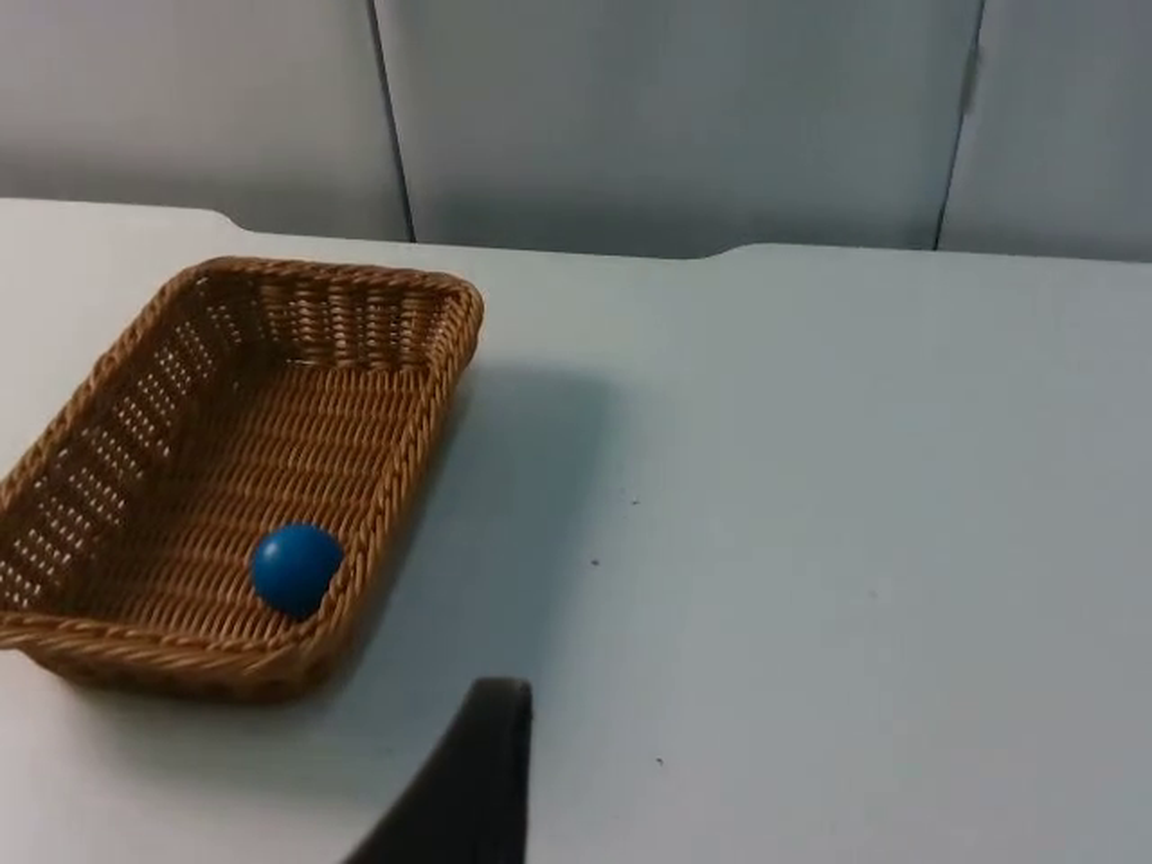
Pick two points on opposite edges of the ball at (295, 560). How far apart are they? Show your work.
Real span ≈ 4.3 cm
Endpoints: (271, 609), (314, 524)
Span in pixels = √((314 - 271)² + (609 - 524)²) = 95 px
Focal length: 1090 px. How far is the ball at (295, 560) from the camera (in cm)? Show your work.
Depth = focal length · real span / span in pixels = 1090 · 4.3 / 95 = 49.3 cm
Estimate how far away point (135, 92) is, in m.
0.87
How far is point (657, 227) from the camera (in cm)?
82.9
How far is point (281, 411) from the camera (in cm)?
64.2
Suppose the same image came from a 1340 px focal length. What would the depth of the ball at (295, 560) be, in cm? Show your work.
Depth = focal length · real span / span in pixels = 1340 · 4.3 / 95 = 60.7 cm
